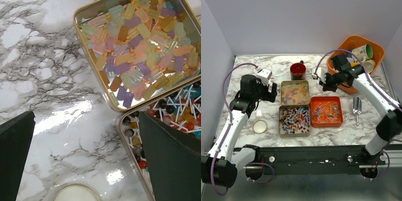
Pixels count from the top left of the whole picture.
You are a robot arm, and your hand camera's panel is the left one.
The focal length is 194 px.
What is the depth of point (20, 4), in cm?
37.3
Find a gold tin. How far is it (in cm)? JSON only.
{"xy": [146, 40], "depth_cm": 34.5}
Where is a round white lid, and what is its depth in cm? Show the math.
Pixel: (76, 198)
Edge pixels: (54, 195), (99, 195)
Span in pixels = 99 - 54 = 45 px
Actual span ≈ 7.5 cm
Depth = focal length * actual span / span in pixels = 194 * 7.5 / 45 = 32.3 cm
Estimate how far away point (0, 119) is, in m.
0.341
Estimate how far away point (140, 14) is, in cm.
35.0
